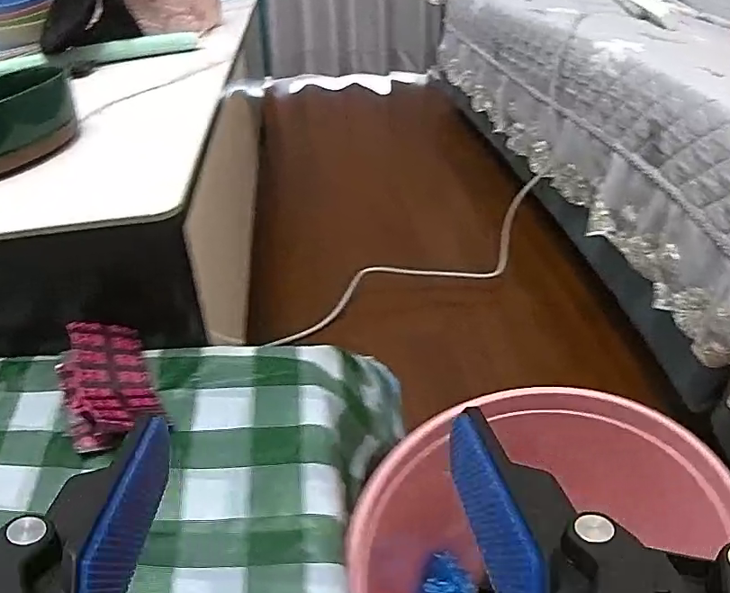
Prompt: Which one is deeper in the image, pixel 205,184 or pixel 96,320?
Response: Pixel 205,184

Prompt: Identify the one closer to the camera: pixel 211,203 or pixel 333,582.
Response: Pixel 333,582

Prompt: In terms of distance from the camera, does pixel 709,4 exceed pixel 575,9? Answer yes or no.
Response: Yes

Prompt: So how far away from us is pixel 642,474 in this picture? No need to be exact.
Response: 340 millimetres

